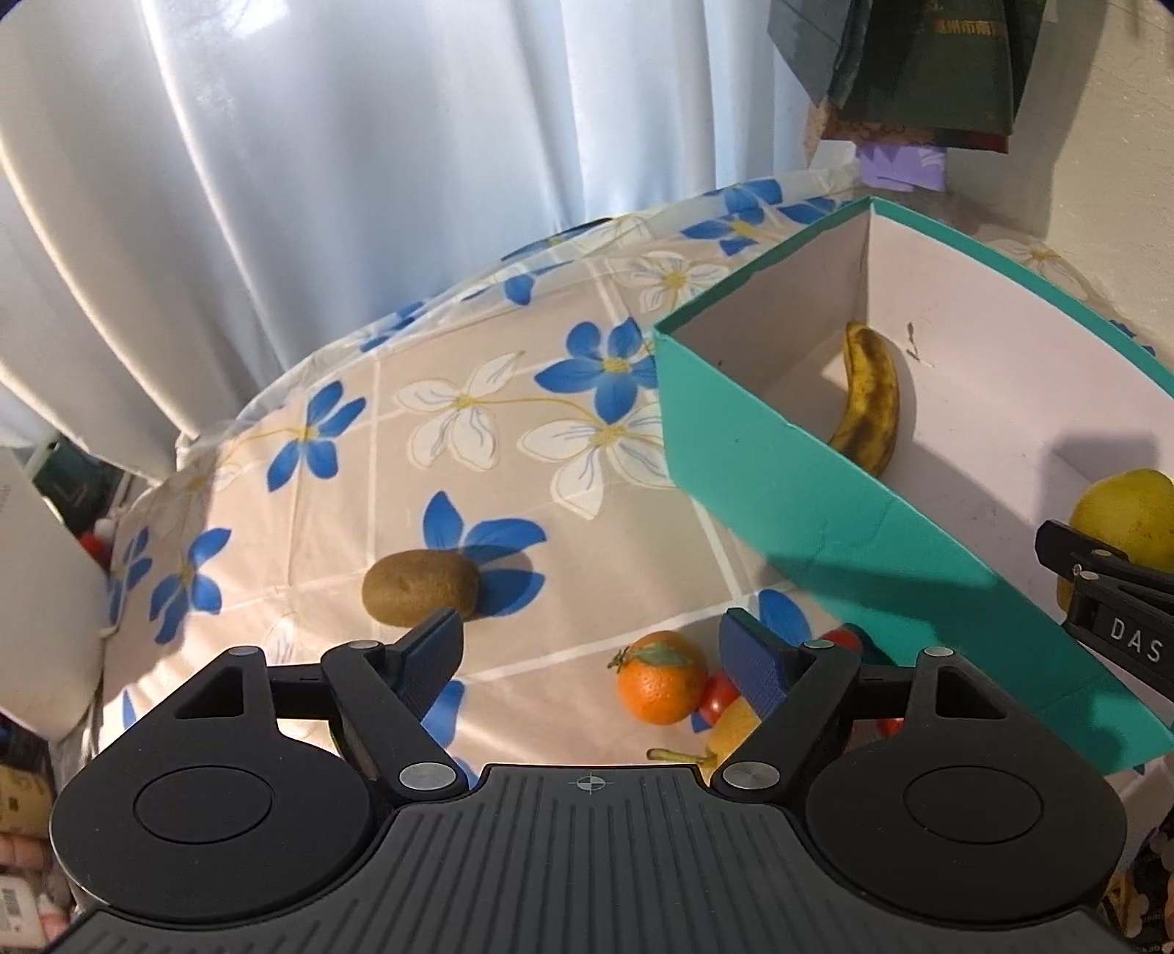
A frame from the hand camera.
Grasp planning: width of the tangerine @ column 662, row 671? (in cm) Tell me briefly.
Width-wise, the tangerine @ column 662, row 671 comes in at 4.0 centimeters.
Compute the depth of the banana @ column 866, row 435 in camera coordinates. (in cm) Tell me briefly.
The depth of the banana @ column 866, row 435 is 27.5 centimeters.
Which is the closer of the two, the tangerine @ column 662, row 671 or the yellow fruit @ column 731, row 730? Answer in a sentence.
In the depth comparison of the tangerine @ column 662, row 671 and the yellow fruit @ column 731, row 730, the closer one is the yellow fruit.
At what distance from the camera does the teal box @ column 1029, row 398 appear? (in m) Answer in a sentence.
The distance between the lens and the teal box @ column 1029, row 398 is 0.273 meters.
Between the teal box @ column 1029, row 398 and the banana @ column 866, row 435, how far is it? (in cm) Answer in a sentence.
From the banana @ column 866, row 435 to the teal box @ column 1029, row 398 it is 14.1 centimeters.
